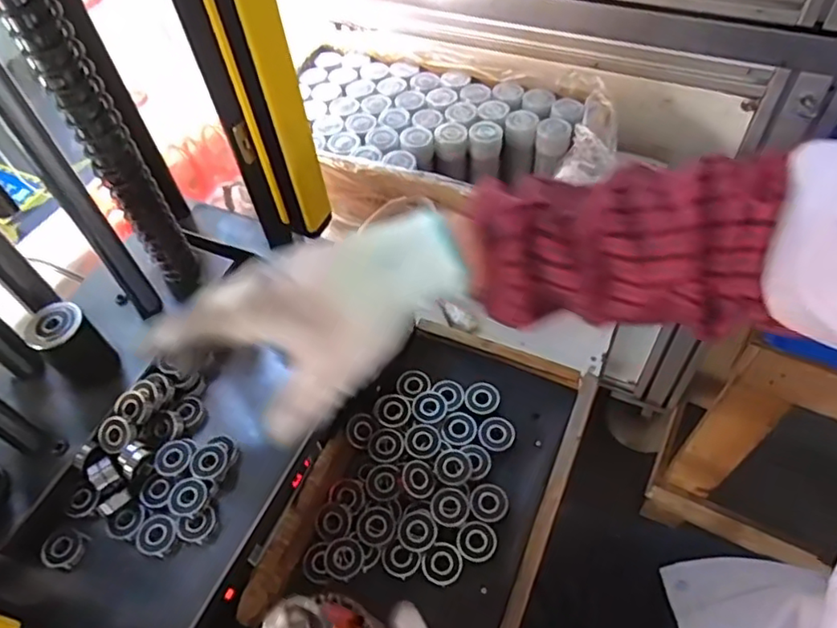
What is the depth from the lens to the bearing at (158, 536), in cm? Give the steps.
Edge pixels: (157, 513), (157, 557)
True size across the line of sight ≈ 2.9 cm
Size in the image = 557 - 513 = 44 px
Focal length ≈ 610 px
Depth = focal length × true size / size in the image = 610 × 2.9 / 44 = 40.2 cm
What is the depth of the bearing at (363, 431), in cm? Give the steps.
Edge pixels: (370, 414), (351, 445)
True size across the line of sight ≈ 3.2 cm
Size in the image = √((370 - 351)² + (445 - 414)²) = 36 px
Depth = focal length × true size / size in the image = 610 × 3.2 / 36 = 54.2 cm
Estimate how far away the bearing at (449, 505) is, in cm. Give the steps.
Edge pixels: (449, 487), (449, 527)
True size across the line of sight ≈ 3.3 cm
Size in the image = 527 - 487 = 40 px
Depth = focal length × true size / size in the image = 610 × 3.3 / 40 = 50.3 cm
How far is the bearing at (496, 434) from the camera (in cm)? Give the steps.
Edge pixels: (477, 435), (516, 435)
True size across the line of sight ≈ 3.4 cm
Size in the image = 516 - 477 = 39 px
Depth = focal length × true size / size in the image = 610 × 3.4 / 39 = 53.2 cm
